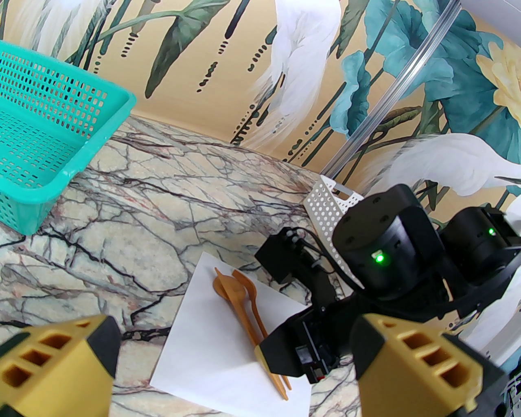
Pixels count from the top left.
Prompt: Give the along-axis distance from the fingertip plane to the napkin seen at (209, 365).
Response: approx. 7.9 centimetres

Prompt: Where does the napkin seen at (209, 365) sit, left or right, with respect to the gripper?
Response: left

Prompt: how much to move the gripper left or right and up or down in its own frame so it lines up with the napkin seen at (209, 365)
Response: left by 2.0 centimetres and down by 18.2 centimetres

